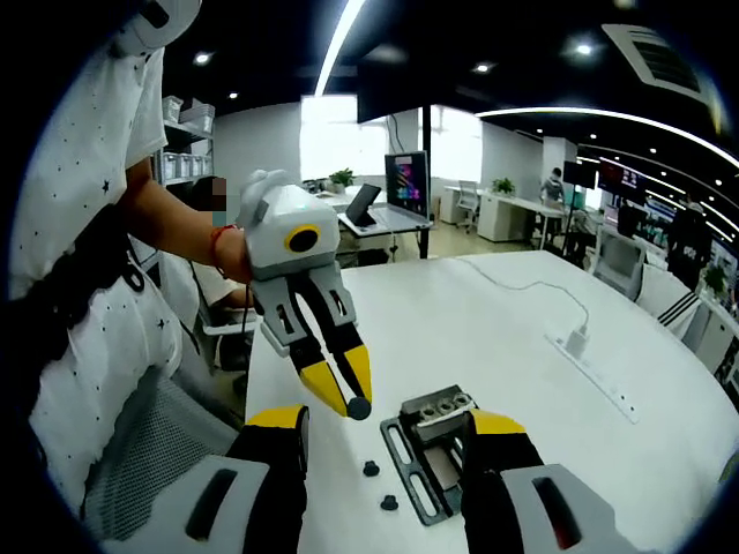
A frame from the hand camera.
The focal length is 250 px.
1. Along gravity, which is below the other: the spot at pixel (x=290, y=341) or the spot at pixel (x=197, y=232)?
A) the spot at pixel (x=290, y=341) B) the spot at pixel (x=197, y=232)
A
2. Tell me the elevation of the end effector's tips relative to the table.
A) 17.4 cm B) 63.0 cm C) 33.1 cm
A
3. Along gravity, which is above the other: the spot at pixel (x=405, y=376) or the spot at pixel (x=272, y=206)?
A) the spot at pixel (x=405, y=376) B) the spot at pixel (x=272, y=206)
B
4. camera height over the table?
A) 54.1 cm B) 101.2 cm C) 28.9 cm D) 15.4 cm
C
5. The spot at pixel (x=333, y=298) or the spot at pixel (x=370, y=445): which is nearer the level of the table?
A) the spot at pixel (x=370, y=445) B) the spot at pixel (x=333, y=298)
A
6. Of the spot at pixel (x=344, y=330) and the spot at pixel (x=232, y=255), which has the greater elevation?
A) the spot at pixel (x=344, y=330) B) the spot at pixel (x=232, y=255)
B
